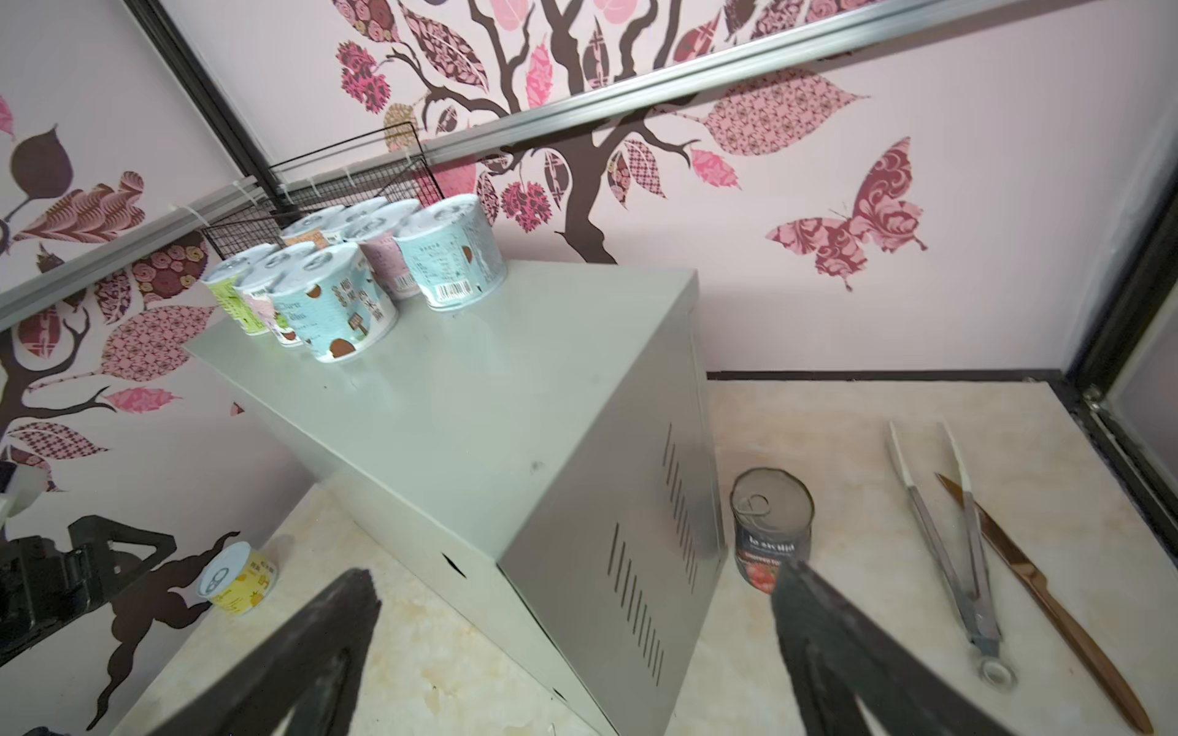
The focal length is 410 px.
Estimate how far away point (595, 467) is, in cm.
20.8
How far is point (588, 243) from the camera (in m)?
0.67
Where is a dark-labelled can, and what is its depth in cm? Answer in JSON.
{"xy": [772, 529], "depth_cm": 37.9}
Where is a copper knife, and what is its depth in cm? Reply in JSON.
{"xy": [1045, 598], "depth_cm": 36.7}
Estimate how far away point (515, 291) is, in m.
0.33
